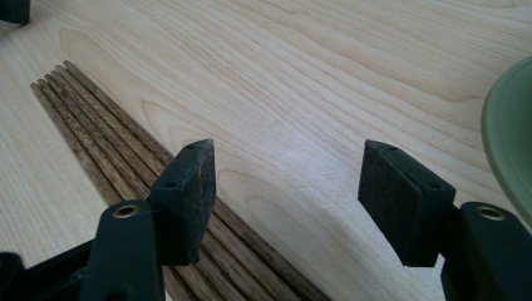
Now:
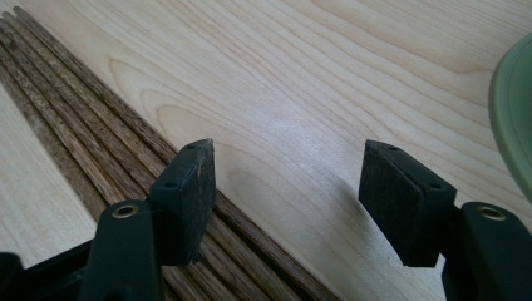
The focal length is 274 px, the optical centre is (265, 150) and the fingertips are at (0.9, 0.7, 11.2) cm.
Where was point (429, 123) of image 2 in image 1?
[426, 148]
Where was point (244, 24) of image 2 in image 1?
[256, 65]
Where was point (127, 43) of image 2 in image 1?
[156, 86]
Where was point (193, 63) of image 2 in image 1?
[213, 102]
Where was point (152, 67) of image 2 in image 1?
[178, 106]
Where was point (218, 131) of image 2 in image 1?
[236, 161]
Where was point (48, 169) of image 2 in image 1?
[93, 198]
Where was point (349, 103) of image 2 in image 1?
[351, 132]
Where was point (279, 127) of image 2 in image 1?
[289, 156]
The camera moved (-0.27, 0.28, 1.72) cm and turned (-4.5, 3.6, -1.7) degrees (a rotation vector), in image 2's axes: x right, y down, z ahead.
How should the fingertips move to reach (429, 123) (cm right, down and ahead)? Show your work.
Match in image 1: (426, 148)
Lens distortion: small
Corrected for the turn = (426, 148) rotated by (4.5, -3.6, 1.7) degrees = (404, 131)
Disparity in x = 404 − 429 = -25 px
Pixels from centre = 404 − 265 = 139 px
Depth = (focal length × move right − pixels from centre × move ahead) / disparity = (274 × (-0.27) − 139 × 1.72) / (-25) = (-73.98 − 239.08) / (-25) = -313.06 / (-25) = 12.5 cm
Right of the camera = (x − centre x) × depth / focal length = (429 − 265) × 12.5 / 274 = 7.5 cm
Down from the camera = (y − centre y) × depth / focal length = (123 − 150) × 12.5 / 274 = -1.2 cm
Offset = (right, down, depth) − fingertips = (7.5, -1.2, 12.5) − (0.9, 0.7, 11.2) = (6.6, -1.9, 1.3) cm
Is that point where the fingertips would close? no
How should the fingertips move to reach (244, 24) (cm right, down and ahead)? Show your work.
Match in image 1: (256, 65)
Lens distortion: small
Corrected for the turn = (256, 65) rotated by (4.5, -3.6, 1.7) degrees = (241, 40)
Disparity in y = 40 − 24 = 16 px
Pixels from centre = 40 − 150 = -110 px
Depth = (focal length × move down − pixels from centre × move ahead) / disparity = (274 × 0.28 − (-110) × 1.72) / 16 = (76.72 − (-189.2)) / 16 = 265.92 / 16 = 16.6 cm
Right of the camera = (x − centre x) × depth / focal length = (244 − 265) × 16.6 / 274 = -1.3 cm
Down from the camera = (y − centre y) × depth / focal length = (24 − 150) × 16.6 / 274 = -7.6 cm
Offset = (right, down, depth) − fingertips = (-1.3, -7.6, 16.6) − (0.9, 0.7, 11.2) = (-2.2, -8.3, 5.4) cm
Is that point where the fingertips would close? no
